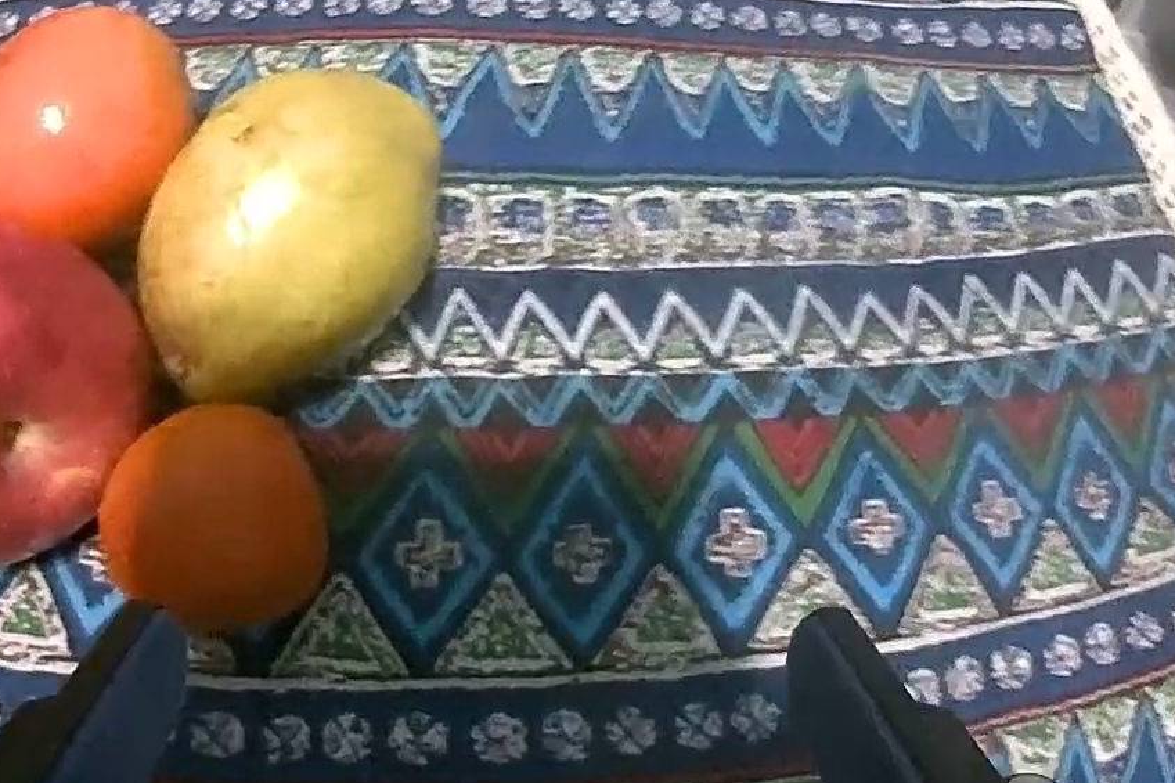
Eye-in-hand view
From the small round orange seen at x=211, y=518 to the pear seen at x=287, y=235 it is 5.3 cm.
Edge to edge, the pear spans 5.9 cm.
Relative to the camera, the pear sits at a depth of 15.4 cm.
